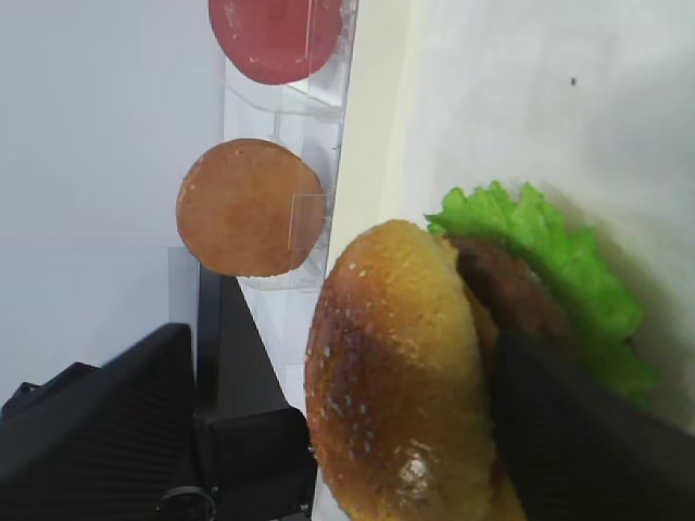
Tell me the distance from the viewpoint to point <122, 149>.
That's 72.8 centimetres.
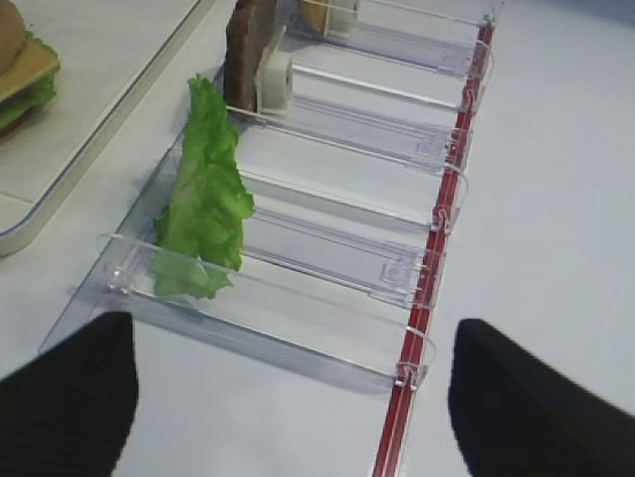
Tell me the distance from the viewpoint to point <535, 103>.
That's 43.4 centimetres.
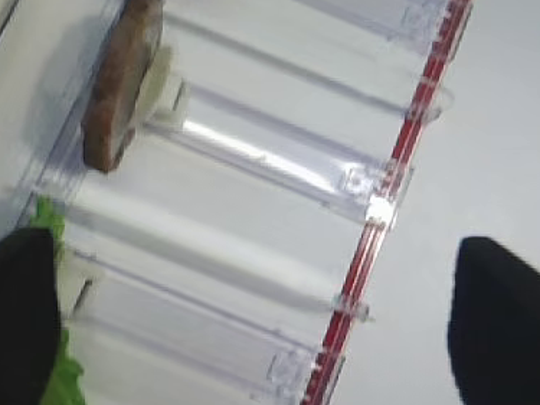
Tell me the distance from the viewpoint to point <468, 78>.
That's 40.6 centimetres.
